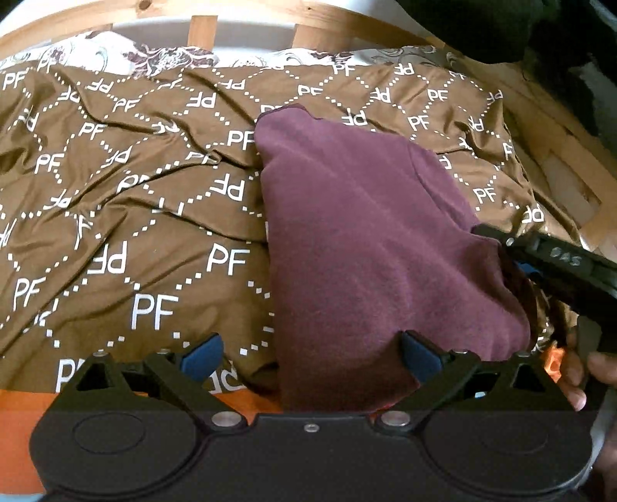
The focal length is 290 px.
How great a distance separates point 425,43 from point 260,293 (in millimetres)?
651

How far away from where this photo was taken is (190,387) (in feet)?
0.24

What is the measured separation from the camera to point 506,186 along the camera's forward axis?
30.8 cm

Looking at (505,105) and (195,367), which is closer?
(195,367)

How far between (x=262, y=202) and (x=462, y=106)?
1.109ft

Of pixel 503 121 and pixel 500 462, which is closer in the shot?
pixel 500 462

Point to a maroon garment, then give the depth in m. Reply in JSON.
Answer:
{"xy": [366, 239], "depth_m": 0.163}

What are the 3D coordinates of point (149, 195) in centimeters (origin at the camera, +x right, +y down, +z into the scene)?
(-13.4, -5.8, 20.7)

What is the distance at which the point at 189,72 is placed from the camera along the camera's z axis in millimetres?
292

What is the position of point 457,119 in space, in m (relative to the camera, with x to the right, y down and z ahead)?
(0.206, -0.209, 0.334)

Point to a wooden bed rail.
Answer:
[257, 7]

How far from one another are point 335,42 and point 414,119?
264 millimetres

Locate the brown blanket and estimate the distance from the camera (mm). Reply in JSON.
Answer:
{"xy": [115, 216], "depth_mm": 194}

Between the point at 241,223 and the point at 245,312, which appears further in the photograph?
the point at 241,223

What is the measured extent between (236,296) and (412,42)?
636 mm

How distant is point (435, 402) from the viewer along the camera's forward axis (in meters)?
0.07

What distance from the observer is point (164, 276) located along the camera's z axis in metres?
0.20

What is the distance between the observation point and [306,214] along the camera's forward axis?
0.17 meters

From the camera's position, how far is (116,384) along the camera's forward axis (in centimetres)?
6.6

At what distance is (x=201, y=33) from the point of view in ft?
1.13
